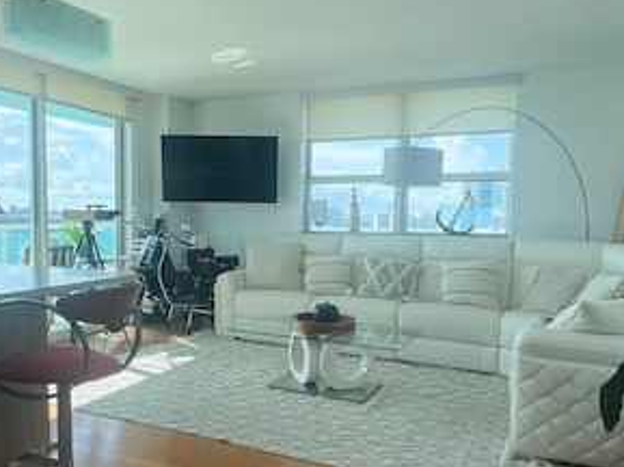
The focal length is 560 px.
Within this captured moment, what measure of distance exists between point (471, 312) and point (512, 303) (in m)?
0.55

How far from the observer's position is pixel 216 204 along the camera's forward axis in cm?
625

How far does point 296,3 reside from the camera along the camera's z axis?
133 inches

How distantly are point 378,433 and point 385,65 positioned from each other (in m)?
3.13

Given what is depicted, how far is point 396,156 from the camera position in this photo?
4604mm

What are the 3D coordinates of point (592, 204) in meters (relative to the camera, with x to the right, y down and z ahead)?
(2.31, -0.22, 4.97)

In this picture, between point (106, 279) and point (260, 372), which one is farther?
point (260, 372)

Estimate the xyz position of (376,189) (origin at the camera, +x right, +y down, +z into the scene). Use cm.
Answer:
(61, -42, 571)

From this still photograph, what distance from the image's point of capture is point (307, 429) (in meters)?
2.98

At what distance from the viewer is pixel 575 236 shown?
5.04m

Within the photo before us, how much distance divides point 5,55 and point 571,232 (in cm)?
489

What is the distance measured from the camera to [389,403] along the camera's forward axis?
3.44m

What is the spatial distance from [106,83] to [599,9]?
13.4ft

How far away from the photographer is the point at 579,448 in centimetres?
260

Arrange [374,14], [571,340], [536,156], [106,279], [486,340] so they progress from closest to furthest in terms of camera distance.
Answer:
[106,279] → [571,340] → [374,14] → [486,340] → [536,156]

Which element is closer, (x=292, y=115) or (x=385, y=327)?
(x=385, y=327)

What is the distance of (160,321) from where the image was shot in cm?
579

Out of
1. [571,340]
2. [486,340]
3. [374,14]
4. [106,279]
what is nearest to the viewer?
[106,279]

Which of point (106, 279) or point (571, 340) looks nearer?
point (106, 279)

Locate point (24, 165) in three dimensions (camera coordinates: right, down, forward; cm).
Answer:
(-251, -58, 470)

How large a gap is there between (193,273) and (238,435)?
2.90 metres

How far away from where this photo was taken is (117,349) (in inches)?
171

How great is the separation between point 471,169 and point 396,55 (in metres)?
1.39
